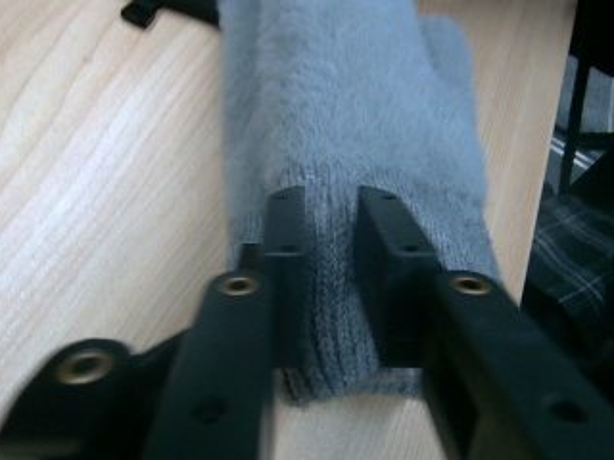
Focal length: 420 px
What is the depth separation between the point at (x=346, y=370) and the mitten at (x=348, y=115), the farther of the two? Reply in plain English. Taking the point at (x=346, y=370) as the reference, the mitten at (x=348, y=115) is farther away by 5.6 centimetres.
